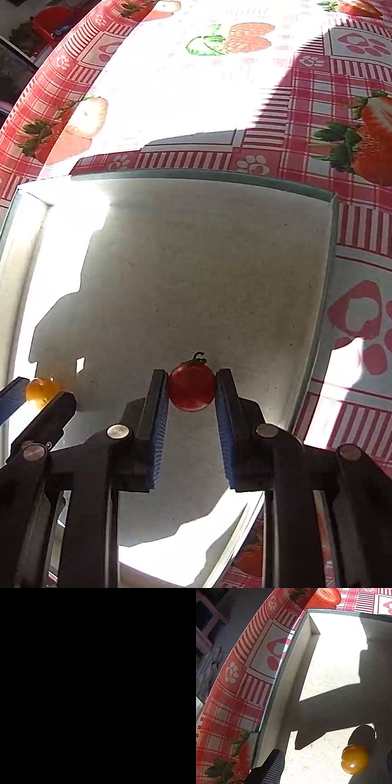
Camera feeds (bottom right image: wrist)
Give me the depth of the white tray at pixel (x=291, y=651). Give it in inches. Tell me briefly.

Looks like 5.9 in.

the spot at (x=213, y=717) vs the spot at (x=328, y=640), which is further away
Tell me briefly.

My answer is the spot at (x=328, y=640).

What's the spatial distance between the white tray at pixel (x=291, y=651) and the spot at (x=293, y=603) in inches? Tell me briefly.

About 3.9 in.

Could you tell me how far apart the spot at (x=369, y=630) and the spot at (x=379, y=728) really are in inches? Tell me briefly.

The distance is about 4.1 in.

The spot at (x=293, y=603) farther than the spot at (x=293, y=714) by in inches? Tell me briefly.

Looks like 2.2 in.

Judging by depth only, is the spot at (x=379, y=728) nearer to the viewer than the spot at (x=369, y=630)?

yep

Report the point-to-point distance between the spot at (x=248, y=678) and the spot at (x=213, y=717). Give it in inches. Tell me briefly.

Around 2.1 in.

Based on this photo, what's the distance between the spot at (x=293, y=714) and the spot at (x=328, y=640) in inches? Tell me briefly.

Close to 3.6 in.

